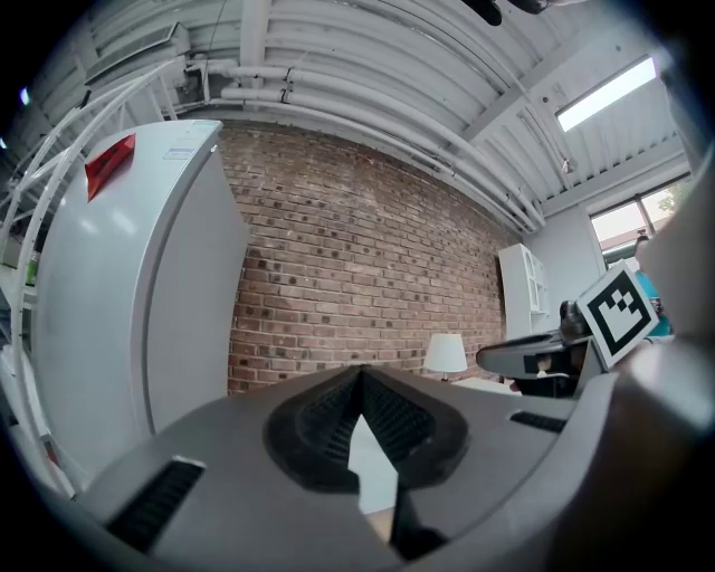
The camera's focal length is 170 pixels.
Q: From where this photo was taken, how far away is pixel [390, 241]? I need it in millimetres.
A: 1045 mm
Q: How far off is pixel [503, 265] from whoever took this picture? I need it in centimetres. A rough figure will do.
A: 143 cm
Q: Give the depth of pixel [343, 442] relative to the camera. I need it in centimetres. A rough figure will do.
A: 8 cm
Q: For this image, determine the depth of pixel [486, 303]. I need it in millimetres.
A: 1330 mm
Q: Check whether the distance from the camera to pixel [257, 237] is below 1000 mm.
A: yes
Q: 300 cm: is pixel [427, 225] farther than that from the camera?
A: no
